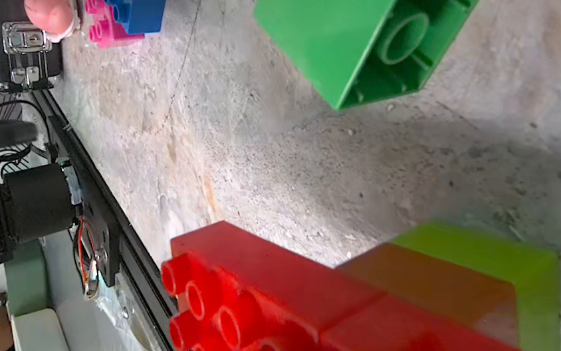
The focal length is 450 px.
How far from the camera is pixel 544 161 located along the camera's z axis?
105mm

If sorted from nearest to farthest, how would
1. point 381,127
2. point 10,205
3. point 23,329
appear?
point 381,127
point 10,205
point 23,329

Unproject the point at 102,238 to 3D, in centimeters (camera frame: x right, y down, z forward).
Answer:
(-14.8, 4.8, 36.0)

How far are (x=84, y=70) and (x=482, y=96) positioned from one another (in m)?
0.328

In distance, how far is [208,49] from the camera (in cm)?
19.5

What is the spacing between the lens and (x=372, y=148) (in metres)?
0.139

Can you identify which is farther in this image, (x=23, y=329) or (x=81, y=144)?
(x=23, y=329)

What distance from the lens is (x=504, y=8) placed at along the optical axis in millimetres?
102

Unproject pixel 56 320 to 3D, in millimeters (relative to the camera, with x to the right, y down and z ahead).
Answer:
(-343, 203, 668)

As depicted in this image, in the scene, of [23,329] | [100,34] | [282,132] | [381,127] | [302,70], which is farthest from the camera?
[23,329]

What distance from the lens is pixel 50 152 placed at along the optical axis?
44.1 centimetres

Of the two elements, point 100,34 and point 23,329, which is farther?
point 23,329

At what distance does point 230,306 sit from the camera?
0.098 metres

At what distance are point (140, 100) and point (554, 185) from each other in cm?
22.1

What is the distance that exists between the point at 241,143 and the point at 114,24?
10.9 cm

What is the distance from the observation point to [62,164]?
0.405 metres

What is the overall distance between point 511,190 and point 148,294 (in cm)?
27.1

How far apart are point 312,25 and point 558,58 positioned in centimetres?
5.0

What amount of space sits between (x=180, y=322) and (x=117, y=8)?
0.527 ft

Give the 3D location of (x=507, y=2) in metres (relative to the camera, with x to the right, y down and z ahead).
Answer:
(0.049, -0.036, 0.101)

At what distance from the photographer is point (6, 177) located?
374mm

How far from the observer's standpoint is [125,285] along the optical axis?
0.363 meters

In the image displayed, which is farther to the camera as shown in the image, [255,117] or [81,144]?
[81,144]
